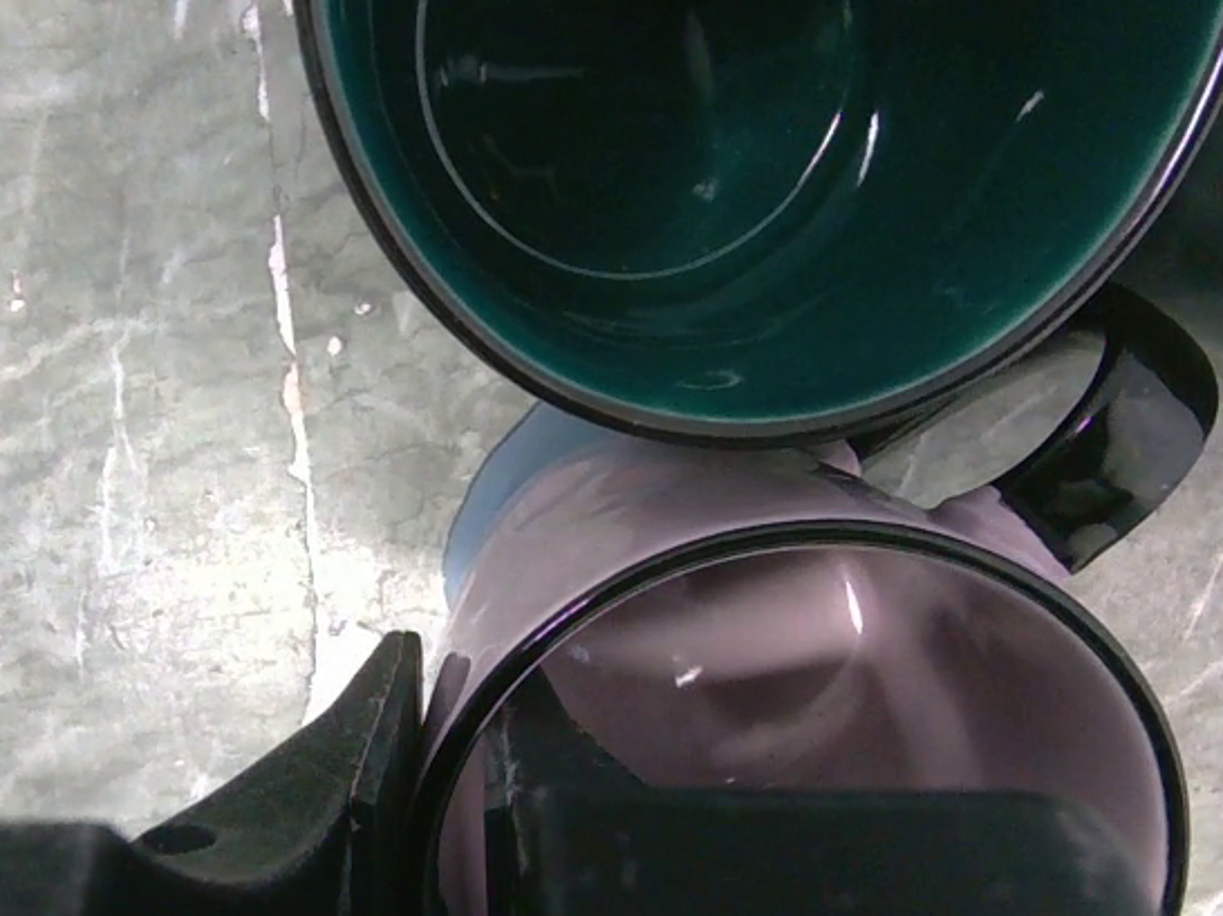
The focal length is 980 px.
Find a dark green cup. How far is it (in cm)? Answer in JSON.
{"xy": [749, 211], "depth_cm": 17.0}
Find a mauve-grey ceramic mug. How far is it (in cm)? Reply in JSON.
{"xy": [794, 637], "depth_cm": 17.5}
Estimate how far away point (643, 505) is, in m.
0.124
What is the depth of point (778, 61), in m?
0.165
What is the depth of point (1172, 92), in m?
0.093
